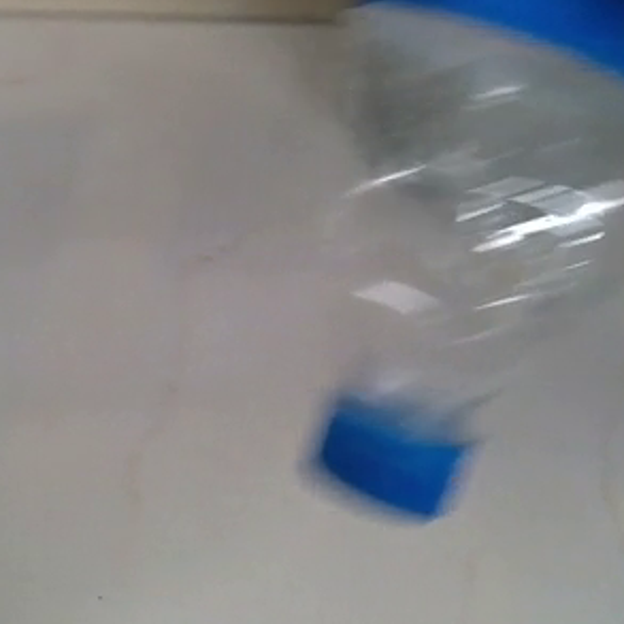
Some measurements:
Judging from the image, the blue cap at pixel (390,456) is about 28 millimeters long.
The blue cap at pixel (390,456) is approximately 17 millimeters in width.
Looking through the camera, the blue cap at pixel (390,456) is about 164 millimeters away.
